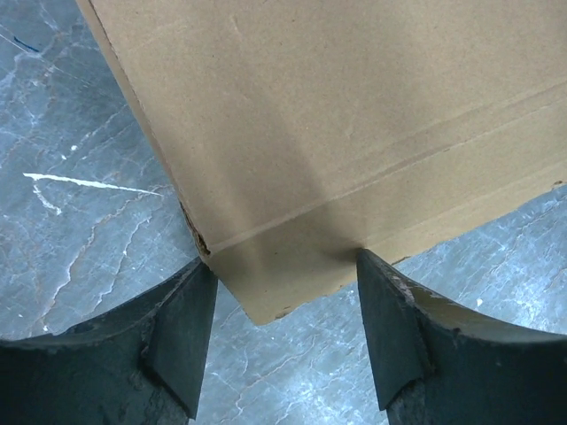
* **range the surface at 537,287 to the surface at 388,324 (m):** 0.206
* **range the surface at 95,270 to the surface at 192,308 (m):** 0.111
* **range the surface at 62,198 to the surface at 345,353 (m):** 0.192
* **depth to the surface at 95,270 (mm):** 189
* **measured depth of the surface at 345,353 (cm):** 22.9
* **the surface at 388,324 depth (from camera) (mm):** 101
